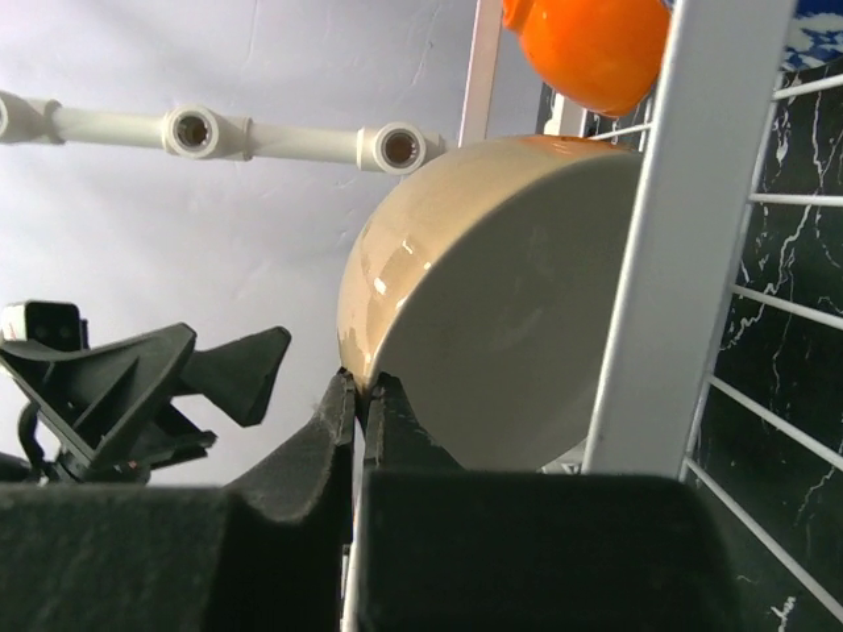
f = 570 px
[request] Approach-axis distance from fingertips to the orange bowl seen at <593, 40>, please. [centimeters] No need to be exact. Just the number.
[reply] 14
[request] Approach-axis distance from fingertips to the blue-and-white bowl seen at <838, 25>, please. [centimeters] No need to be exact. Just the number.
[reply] 4
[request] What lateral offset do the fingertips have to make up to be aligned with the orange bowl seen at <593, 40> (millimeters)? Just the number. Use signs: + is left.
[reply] -84
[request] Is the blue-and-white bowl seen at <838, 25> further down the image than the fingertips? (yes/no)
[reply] No.
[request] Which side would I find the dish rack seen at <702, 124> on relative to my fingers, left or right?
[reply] right
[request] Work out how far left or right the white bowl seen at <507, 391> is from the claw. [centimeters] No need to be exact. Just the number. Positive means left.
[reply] -4
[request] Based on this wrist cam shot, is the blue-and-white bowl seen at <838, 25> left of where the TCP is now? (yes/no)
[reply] No.
